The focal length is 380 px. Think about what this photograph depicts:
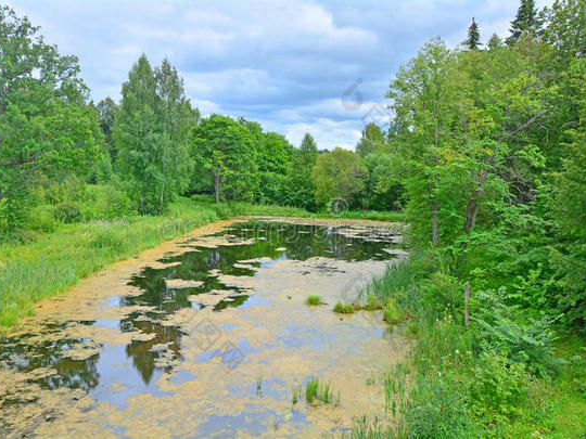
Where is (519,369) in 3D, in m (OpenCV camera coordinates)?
(2.93, 1.94, 4.94)

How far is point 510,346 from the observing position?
18.9 feet

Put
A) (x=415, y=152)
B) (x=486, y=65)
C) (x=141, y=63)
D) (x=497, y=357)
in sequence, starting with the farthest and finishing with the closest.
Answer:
(x=141, y=63)
(x=486, y=65)
(x=415, y=152)
(x=497, y=357)

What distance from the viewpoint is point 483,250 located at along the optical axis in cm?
1122

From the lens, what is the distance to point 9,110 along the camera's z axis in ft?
45.1

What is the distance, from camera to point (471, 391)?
5.03m

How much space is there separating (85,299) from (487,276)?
10.9 metres

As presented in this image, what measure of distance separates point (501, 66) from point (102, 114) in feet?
199

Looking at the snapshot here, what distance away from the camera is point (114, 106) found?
58.2m

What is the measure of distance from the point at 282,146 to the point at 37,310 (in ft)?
145

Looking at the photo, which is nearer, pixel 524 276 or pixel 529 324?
pixel 529 324

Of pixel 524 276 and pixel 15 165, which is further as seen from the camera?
pixel 15 165

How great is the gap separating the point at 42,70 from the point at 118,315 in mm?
11551

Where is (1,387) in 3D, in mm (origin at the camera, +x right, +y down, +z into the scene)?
(-4594, 2650, 5819)

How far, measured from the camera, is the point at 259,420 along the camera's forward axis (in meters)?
5.26

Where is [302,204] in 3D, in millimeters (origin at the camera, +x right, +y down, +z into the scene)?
(1056, -1794, 44282)

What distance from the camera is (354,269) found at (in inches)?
604

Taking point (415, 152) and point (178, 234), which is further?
point (178, 234)

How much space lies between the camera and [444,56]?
37.0 ft

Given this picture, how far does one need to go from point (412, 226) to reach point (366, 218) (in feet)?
81.7

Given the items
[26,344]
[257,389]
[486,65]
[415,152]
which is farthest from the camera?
[486,65]

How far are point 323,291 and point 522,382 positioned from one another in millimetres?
7383

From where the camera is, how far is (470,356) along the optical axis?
5.58m
